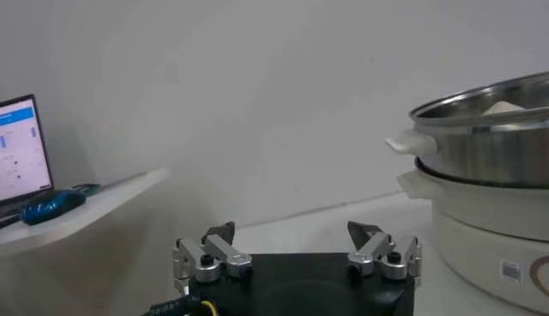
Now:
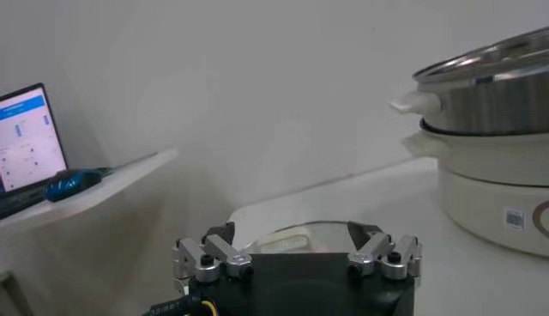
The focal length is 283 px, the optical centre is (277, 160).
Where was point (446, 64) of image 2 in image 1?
[443, 102]
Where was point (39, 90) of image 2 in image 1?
[29, 101]
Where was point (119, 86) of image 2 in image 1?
[113, 101]
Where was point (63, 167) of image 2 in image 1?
[47, 182]
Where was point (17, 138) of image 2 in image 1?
[2, 150]
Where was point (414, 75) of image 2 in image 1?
[411, 114]
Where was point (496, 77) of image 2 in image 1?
[493, 128]
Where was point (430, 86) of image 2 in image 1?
[426, 128]
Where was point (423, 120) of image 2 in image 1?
[418, 159]
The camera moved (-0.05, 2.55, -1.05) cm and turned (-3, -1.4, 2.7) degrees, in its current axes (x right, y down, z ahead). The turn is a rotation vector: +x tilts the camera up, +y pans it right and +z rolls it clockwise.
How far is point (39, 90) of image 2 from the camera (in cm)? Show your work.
Same point in image 1: (29, 101)
Lens distortion: small
Corrected for the turn = (29, 101) rotated by (3, 1.4, -2.7) degrees = (36, 98)
Disparity in y = 98 - 90 = 8 px, too small to triangulate
Estimated depth: about 71.1 cm
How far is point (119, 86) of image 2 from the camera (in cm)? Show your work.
Same point in image 1: (113, 101)
Lens distortion: small
Corrected for the turn = (113, 101) rotated by (3, 1.4, -2.7) degrees = (117, 94)
Disparity in y = 94 - 86 = 8 px, too small to triangulate
Estimated depth: about 73.3 cm
